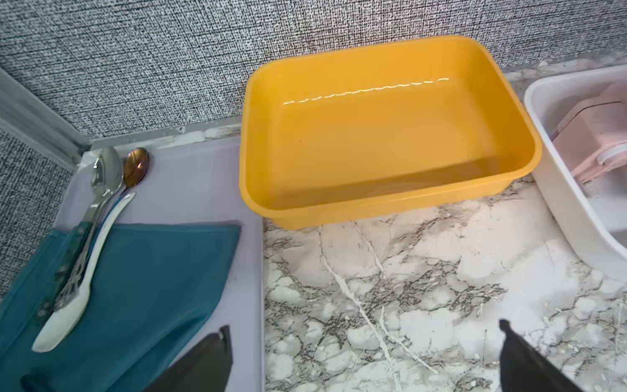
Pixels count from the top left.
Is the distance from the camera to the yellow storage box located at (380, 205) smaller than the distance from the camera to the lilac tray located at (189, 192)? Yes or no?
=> yes
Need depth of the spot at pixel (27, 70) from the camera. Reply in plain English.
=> Roughly 0.459 meters.
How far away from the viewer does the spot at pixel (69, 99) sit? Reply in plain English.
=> 0.494 meters or so.
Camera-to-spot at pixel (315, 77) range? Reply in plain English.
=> Close to 0.433 meters.
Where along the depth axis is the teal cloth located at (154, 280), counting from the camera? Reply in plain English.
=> That's 0.359 meters.
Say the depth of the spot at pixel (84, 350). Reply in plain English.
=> Maybe 0.333 meters.
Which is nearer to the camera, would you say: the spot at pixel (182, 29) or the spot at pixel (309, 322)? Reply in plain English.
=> The nearer one is the spot at pixel (309, 322).
